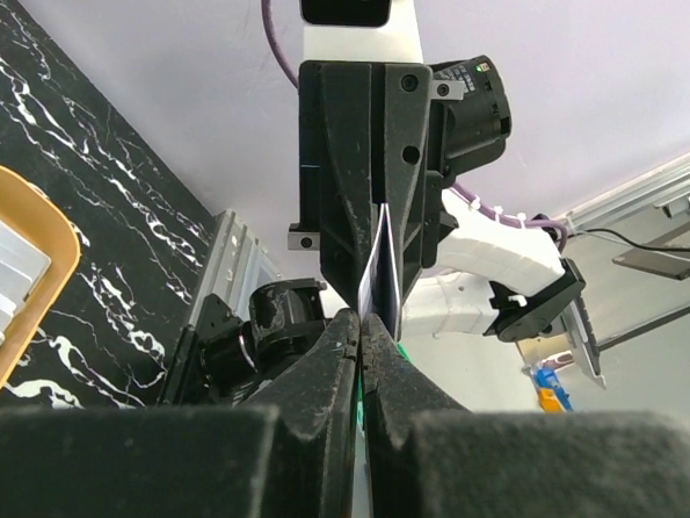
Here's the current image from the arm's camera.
The image puts the spot at pixel 407,143 at a depth of 22.0 centimetres.
The z-distance from the camera to the spot at pixel 418,258 is 25.6 centimetres.
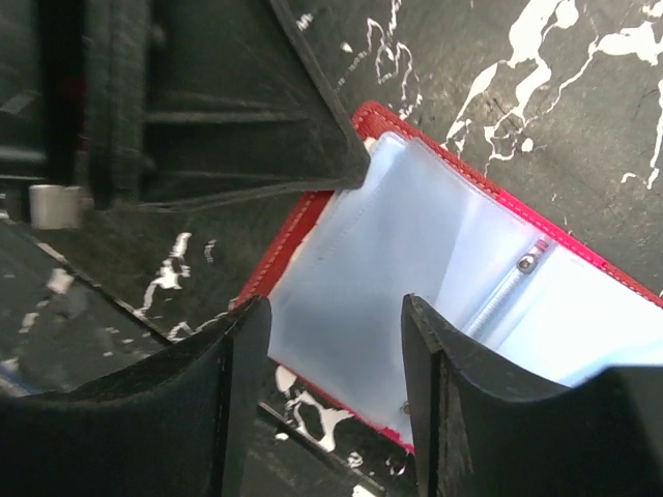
The image puts the spot at pixel 377,179 at a depth of 16.4 centimetres.
The z-distance from the camera to the spot at pixel 642,210 is 14.8 centimetres.
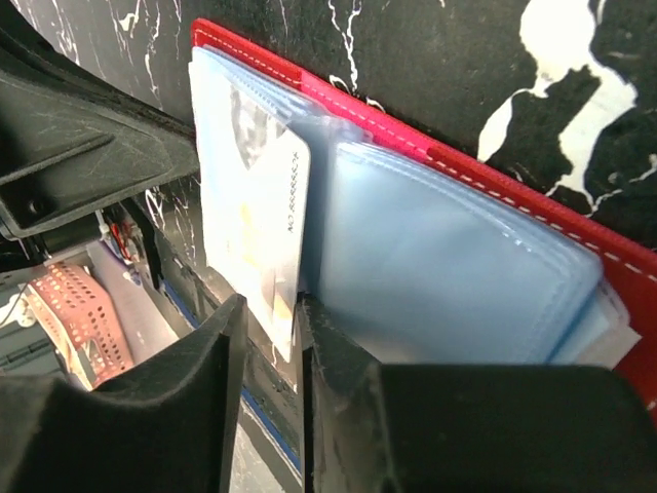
The image puts the spot at pixel 304,325 at a depth of 11.7 centimetres.
The z-distance from the camera to the spot at pixel 277,287 is 14.0 centimetres.
